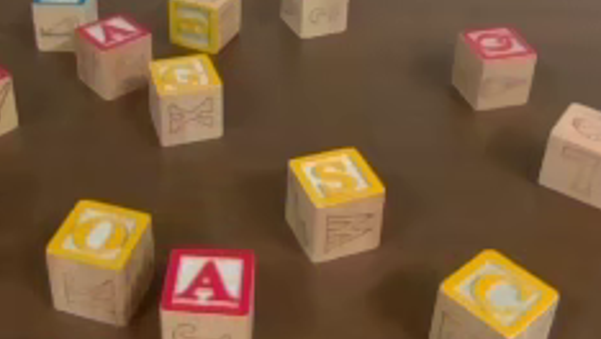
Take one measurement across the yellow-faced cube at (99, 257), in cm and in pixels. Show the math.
Physical size ≈ 4.2 cm
Endpoints: (85, 317), (113, 205)
Size in pixels = √((113 - 85)² + (317 - 205)²) = 115 px
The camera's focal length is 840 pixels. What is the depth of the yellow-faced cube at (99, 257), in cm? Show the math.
Depth = focal length · physical size / size in pixels = 840 · 4.2 / 115 = 30.7 cm
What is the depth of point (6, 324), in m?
0.309
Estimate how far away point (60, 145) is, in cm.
40.4
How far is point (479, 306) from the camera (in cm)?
28.0
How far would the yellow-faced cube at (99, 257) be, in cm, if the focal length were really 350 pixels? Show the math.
Depth = focal length · physical size / size in pixels = 350 · 4.2 / 115 = 12.8 cm
